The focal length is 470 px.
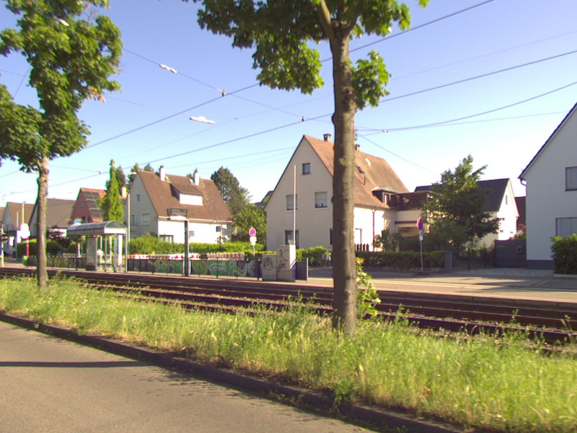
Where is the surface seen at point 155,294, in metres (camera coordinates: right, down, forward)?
(-4.93, 2.84, 17.73)

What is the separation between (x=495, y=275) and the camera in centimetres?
2508

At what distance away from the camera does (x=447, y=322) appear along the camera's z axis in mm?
9912

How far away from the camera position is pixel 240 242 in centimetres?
6499

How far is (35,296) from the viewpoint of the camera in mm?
12404

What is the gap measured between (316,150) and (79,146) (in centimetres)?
2857

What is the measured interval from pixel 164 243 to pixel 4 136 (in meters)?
45.9

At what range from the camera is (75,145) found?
44.6ft

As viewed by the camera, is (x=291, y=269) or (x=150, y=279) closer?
(x=291, y=269)

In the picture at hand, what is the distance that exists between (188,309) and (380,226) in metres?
29.8

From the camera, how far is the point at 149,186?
59.7m

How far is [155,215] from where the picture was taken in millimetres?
56476

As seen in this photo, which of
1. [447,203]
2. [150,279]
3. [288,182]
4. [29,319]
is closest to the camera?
[29,319]

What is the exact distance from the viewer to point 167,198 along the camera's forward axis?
197 ft

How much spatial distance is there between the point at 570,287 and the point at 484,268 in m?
11.6

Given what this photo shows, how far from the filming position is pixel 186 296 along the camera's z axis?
1698 centimetres

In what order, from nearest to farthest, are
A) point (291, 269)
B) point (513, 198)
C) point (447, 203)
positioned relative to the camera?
point (291, 269) → point (447, 203) → point (513, 198)

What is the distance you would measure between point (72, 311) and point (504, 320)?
9.51 meters

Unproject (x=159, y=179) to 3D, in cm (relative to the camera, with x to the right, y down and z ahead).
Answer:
(-1643, -460, 6151)

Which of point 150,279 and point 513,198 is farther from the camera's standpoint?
point 513,198

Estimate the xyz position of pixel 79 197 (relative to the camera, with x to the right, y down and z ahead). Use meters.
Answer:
(-30.73, -2.71, 71.34)

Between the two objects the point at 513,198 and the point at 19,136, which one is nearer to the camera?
the point at 19,136

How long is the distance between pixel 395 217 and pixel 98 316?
36079 millimetres
